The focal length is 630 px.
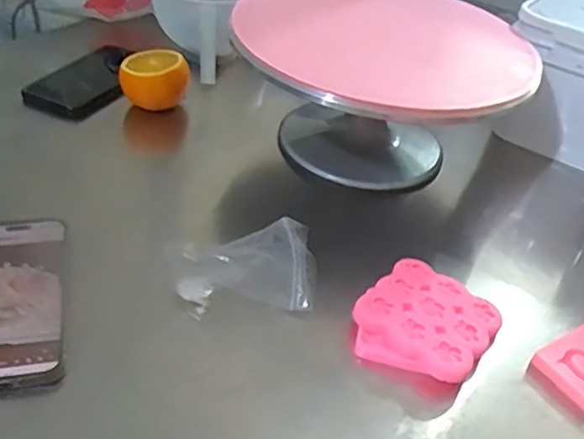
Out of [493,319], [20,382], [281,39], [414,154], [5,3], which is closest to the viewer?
[20,382]

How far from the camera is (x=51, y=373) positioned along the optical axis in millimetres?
419

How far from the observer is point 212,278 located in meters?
0.481

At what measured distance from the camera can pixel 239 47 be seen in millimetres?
571

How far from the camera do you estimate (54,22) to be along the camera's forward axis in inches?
36.36

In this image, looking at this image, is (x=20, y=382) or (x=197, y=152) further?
(x=197, y=152)

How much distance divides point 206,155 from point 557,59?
1.374ft

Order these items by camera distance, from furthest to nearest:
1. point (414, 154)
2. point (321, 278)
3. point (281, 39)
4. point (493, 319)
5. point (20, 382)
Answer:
point (321, 278)
point (414, 154)
point (281, 39)
point (493, 319)
point (20, 382)

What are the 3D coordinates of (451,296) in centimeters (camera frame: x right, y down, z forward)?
(12.6, 6.1, 50.0)

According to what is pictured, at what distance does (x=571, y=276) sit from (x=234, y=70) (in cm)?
47.7

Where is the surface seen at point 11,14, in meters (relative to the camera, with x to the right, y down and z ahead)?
(-0.408, -0.297, 0.921)

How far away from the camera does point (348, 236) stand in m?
0.772

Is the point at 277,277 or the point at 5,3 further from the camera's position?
the point at 5,3

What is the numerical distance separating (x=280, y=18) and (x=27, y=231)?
1.028 feet

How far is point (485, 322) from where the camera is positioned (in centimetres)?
48.4

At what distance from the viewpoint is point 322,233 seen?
74.7 centimetres

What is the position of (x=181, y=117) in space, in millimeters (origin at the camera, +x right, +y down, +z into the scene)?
(-132, -122, 757)

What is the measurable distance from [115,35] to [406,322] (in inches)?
24.58

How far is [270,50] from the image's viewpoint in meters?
0.577

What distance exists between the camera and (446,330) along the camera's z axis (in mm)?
471

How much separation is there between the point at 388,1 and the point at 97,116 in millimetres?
350

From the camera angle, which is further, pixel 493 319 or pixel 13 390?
pixel 493 319

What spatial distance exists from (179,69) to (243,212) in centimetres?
16.8
